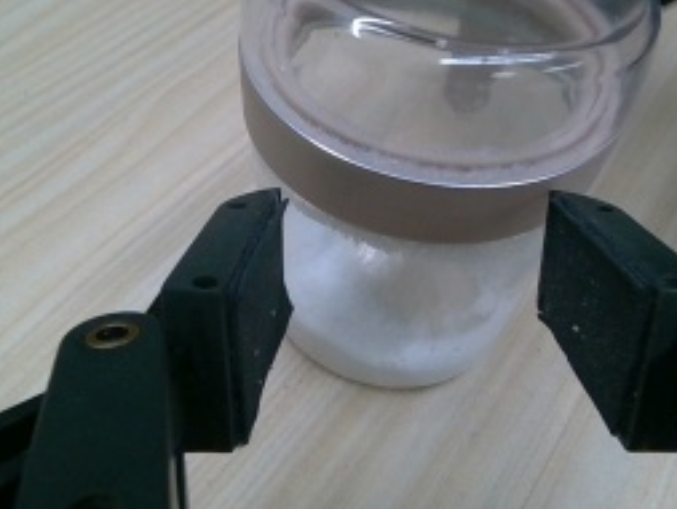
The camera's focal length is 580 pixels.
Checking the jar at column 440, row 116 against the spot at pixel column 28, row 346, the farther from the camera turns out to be the spot at pixel column 28, row 346.
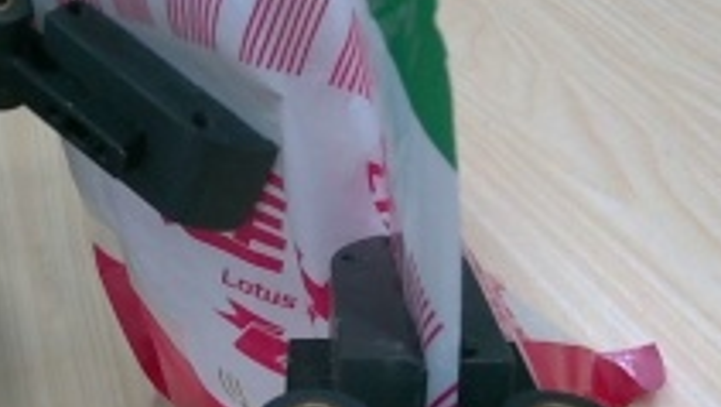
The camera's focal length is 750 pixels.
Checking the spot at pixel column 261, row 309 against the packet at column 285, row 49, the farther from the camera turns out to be the spot at pixel column 261, row 309.
